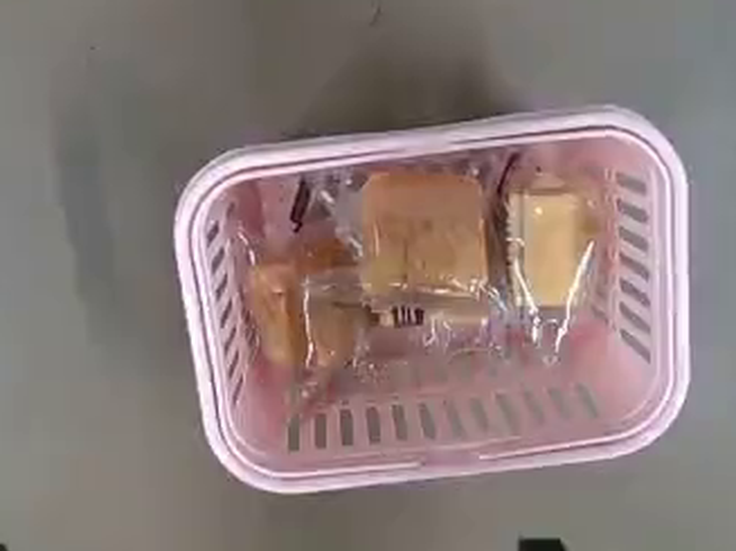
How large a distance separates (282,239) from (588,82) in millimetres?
234

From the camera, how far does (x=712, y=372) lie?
0.658m

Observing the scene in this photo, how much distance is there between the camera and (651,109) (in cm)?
60.3

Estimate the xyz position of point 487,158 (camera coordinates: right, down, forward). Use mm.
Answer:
(77, -77, 573)

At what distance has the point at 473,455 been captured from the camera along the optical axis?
1.655 feet

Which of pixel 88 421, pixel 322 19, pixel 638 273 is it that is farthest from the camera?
pixel 88 421

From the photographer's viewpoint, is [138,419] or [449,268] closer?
[449,268]

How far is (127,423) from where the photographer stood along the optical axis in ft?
2.142

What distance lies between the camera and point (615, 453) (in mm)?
508

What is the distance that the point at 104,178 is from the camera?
1.971ft

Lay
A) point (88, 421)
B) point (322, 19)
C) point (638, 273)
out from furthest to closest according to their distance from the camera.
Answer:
1. point (88, 421)
2. point (322, 19)
3. point (638, 273)

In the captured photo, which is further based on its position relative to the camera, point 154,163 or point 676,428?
point 676,428

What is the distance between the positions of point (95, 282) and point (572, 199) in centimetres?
33.7

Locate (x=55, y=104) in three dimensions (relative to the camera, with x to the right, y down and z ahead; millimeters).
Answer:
(-216, -118, 585)

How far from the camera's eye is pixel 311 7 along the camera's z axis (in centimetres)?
57.5

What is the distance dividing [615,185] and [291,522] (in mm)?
355

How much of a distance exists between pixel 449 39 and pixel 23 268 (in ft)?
1.120

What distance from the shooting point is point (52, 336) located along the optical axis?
63.1 centimetres

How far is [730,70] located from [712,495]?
0.321m

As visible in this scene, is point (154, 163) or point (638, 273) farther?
point (154, 163)

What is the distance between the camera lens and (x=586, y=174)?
0.552 m

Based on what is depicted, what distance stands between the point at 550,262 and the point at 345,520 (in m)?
0.277

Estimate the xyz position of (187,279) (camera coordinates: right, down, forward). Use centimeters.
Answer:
(-9.8, 0.2, 46.9)
